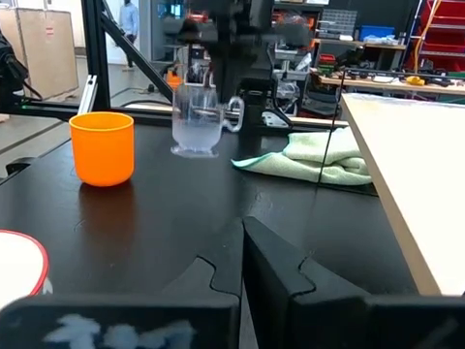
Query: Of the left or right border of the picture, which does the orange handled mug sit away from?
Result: right
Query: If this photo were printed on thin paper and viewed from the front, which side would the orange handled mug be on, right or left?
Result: left
